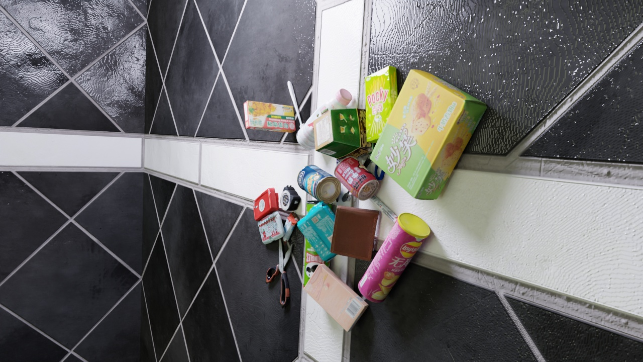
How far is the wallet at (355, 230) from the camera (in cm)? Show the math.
Opposite edges: (358, 208), (351, 257)
Actual size parallel to the image plane ≈ 11.8 cm
Apparent size = √((358 − 351)² + (257 − 208)²) = 49 px
Focal length ≈ 460 px
Distance from the camera = focal length × actual size / apparent size = 460 × 11.8 / 49 = 110.8 cm
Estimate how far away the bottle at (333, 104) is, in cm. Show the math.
Opposite edges: (345, 89), (301, 146)
Actual size parallel to the image plane ≈ 18.8 cm
Apparent size = √((345 − 301)² + (146 − 89)²) = 72 px
Distance from the camera = focal length × actual size / apparent size = 460 × 18.8 / 72 = 120.1 cm
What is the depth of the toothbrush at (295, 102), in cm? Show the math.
Opposite edges: (288, 80), (301, 125)
Actual size parallel to the image plane ≈ 13.8 cm
Apparent size = √((301 − 288)² + (125 − 80)²) = 47 px
Distance from the camera = focal length × actual size / apparent size = 460 × 13.8 / 47 = 135.1 cm
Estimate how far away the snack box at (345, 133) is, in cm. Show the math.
Opposite edges: (314, 144), (371, 144)
Actual size parallel to the image plane ≈ 13.5 cm
Apparent size = 371 − 314 = 57 px
Distance from the camera = focal length × actual size / apparent size = 460 × 13.5 / 57 = 108.9 cm
